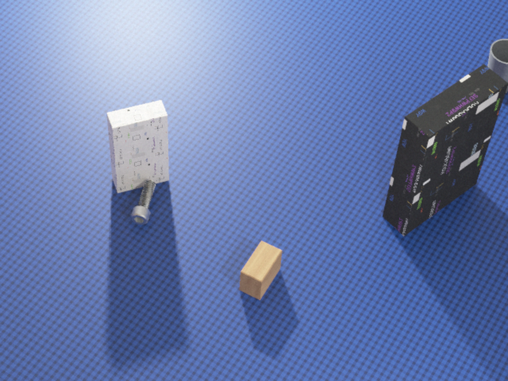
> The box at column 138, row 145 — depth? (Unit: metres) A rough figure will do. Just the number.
2.0
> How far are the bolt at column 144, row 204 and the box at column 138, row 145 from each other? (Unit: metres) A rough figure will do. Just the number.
0.1
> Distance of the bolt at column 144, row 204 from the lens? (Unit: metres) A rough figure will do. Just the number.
2.1
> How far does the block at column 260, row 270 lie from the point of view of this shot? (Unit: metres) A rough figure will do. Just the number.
1.9
